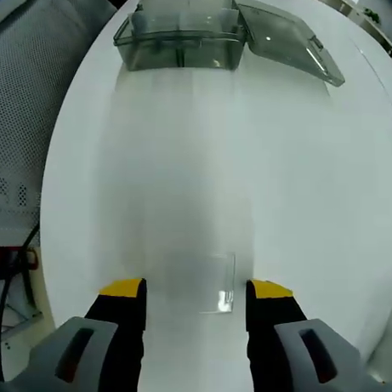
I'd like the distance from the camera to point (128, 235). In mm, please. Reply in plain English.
121 mm or so.
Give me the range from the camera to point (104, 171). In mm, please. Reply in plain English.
That's 127 mm.
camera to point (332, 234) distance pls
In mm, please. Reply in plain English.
Depth: 121 mm.
